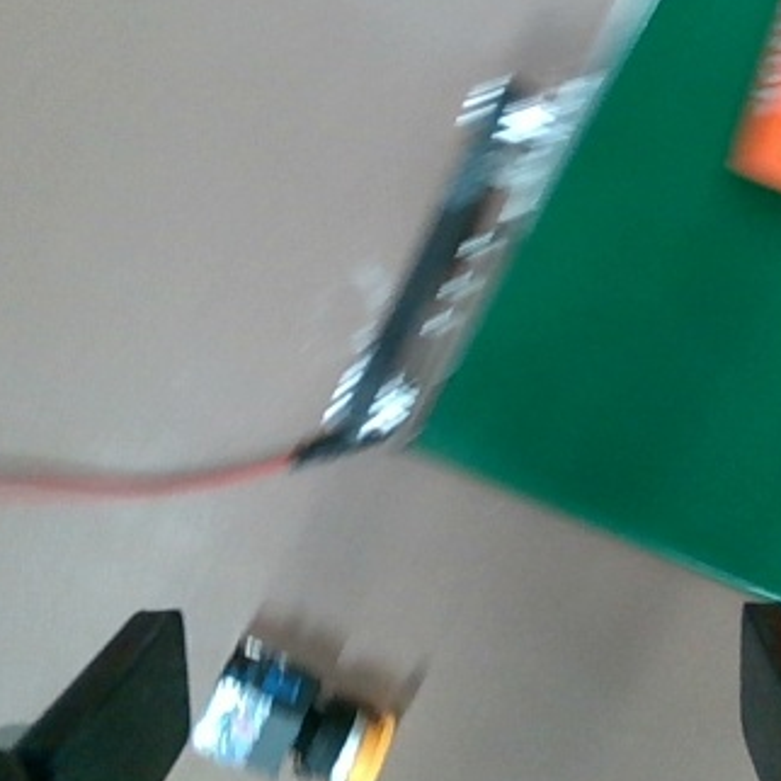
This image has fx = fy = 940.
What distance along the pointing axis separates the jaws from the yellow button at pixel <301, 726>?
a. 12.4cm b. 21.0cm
b

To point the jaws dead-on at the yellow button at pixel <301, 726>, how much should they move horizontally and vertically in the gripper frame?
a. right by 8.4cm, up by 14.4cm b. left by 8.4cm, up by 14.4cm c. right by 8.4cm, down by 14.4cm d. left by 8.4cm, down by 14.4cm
d

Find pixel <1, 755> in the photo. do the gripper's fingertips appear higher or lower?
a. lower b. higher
b

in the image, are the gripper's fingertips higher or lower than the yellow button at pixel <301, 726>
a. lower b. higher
b

